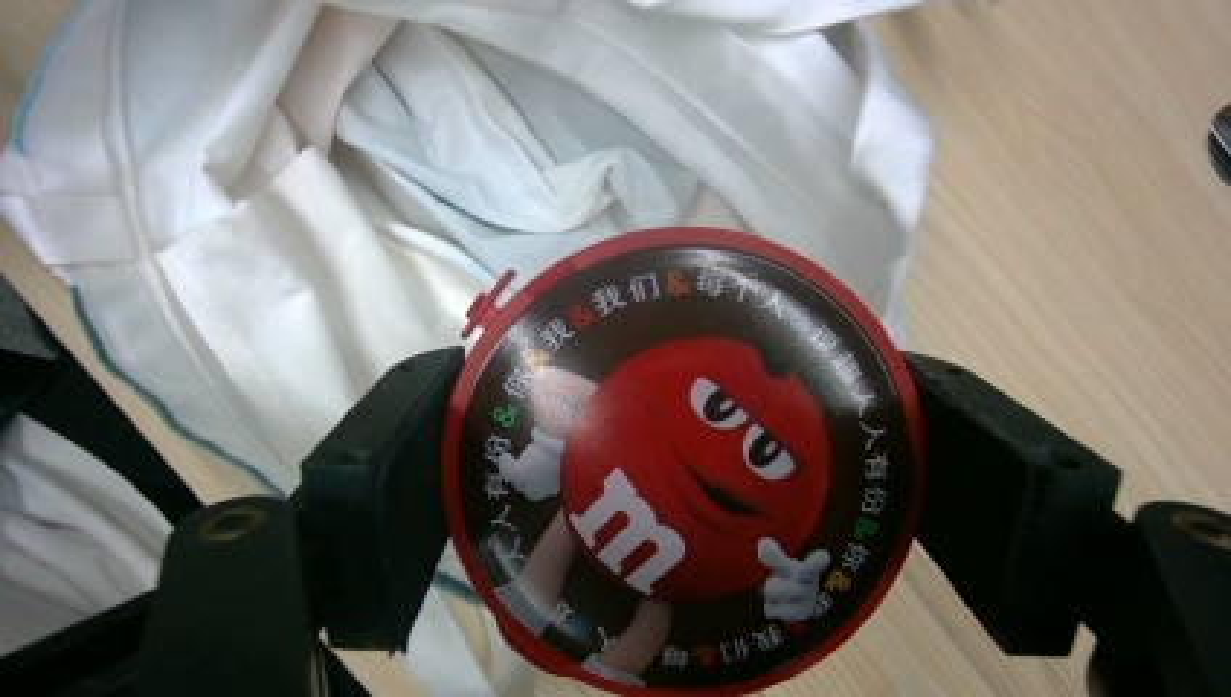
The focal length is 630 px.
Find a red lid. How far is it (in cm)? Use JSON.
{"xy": [686, 428], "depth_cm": 6.8}
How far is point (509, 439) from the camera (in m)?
0.07
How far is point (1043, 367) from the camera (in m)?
0.32
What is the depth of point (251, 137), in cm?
24.2
